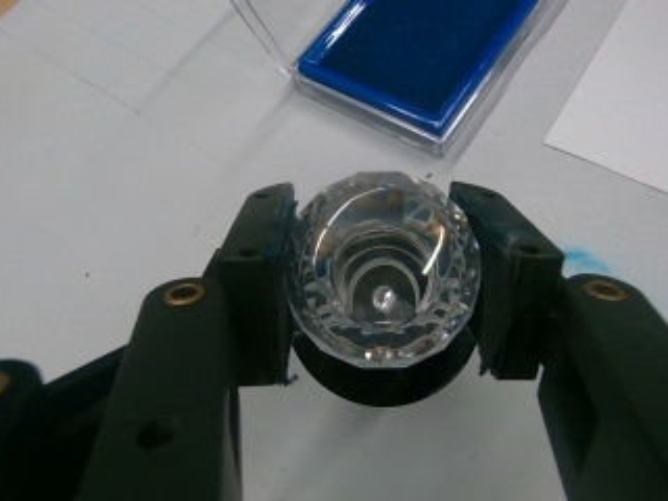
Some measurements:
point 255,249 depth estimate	8.2 centimetres
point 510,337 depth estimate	8.3 centimetres
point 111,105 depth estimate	25.8 centimetres
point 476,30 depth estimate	21.2 centimetres
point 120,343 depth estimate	20.0 centimetres
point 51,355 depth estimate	20.3 centimetres
